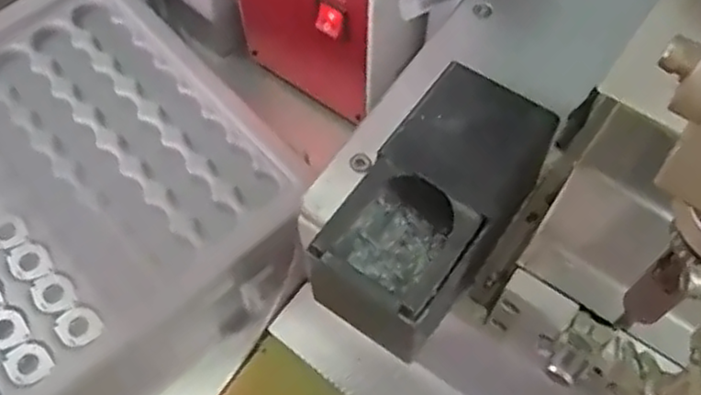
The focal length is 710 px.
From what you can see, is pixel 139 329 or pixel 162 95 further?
pixel 162 95

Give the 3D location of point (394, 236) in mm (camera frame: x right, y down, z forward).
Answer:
(21, 18, 336)

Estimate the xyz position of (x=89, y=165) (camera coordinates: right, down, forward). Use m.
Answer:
(-0.185, -0.022, 0.506)

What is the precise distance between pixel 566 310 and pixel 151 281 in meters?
0.281

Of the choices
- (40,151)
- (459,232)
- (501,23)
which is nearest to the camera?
(459,232)

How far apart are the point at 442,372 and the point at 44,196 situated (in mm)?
294

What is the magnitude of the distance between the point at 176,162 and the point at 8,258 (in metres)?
0.126

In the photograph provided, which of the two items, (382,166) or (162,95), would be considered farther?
(162,95)

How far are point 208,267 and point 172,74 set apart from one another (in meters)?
0.168

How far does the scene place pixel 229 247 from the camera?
0.459 metres

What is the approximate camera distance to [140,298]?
450 millimetres

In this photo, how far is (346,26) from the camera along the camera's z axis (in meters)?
0.463

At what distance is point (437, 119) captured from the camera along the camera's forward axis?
302 mm

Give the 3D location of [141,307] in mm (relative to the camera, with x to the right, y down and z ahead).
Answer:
(-130, 69, 445)

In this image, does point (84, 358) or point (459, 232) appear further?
point (84, 358)

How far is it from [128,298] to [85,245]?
5.4 cm

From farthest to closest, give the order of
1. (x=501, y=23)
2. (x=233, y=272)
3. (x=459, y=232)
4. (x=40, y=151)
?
(x=40, y=151), (x=233, y=272), (x=501, y=23), (x=459, y=232)

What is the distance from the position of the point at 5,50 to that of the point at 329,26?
26.0cm

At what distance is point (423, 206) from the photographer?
1.136ft

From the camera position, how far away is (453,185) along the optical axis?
0.289m

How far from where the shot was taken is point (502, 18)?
0.413m

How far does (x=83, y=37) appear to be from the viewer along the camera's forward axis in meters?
0.554

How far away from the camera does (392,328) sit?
0.291 meters
